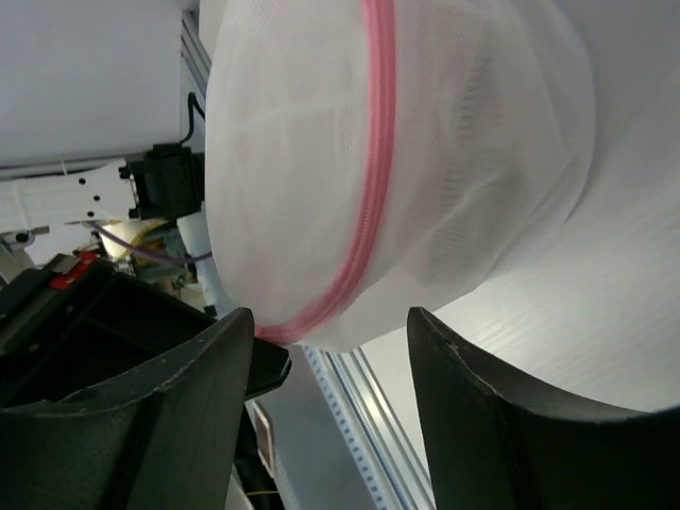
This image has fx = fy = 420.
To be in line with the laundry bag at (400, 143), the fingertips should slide 2.1cm right.
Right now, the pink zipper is 8.6cm from the gripper tips.
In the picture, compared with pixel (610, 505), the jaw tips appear higher.
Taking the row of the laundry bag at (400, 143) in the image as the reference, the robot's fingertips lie below it.
